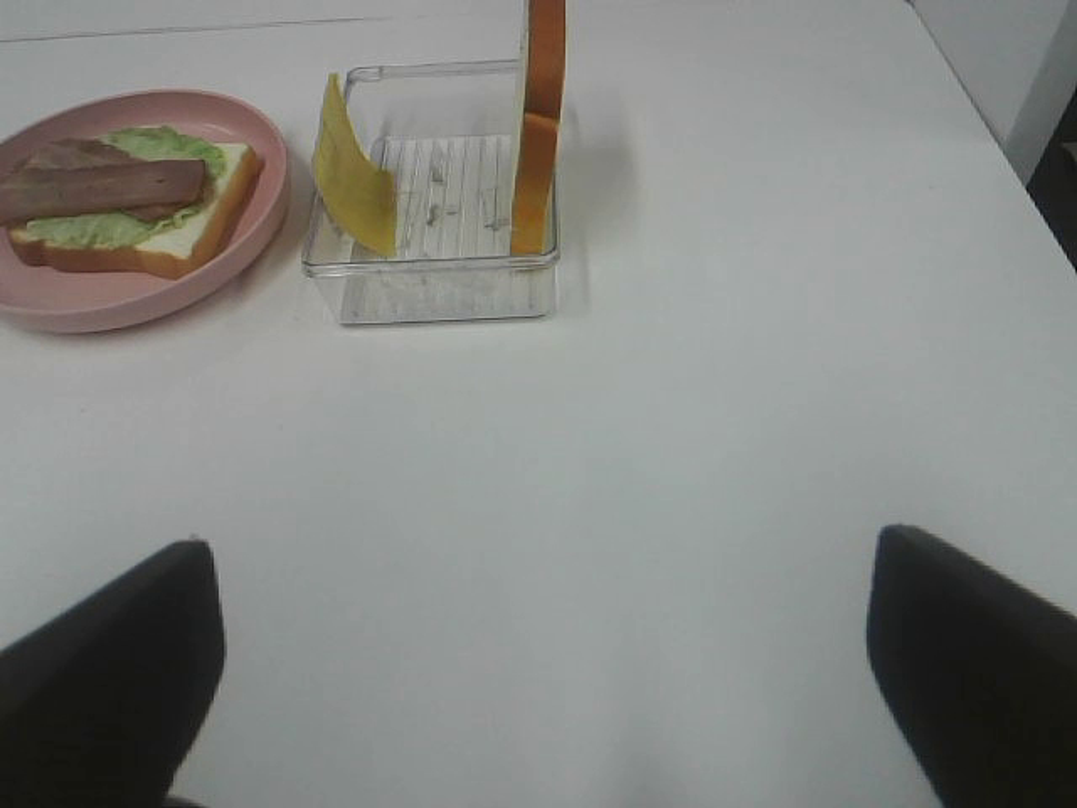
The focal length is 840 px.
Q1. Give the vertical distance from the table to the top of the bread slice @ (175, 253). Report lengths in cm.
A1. Roughly 2.3 centimeters

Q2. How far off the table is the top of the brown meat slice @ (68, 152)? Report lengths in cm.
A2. Roughly 3.1 centimeters

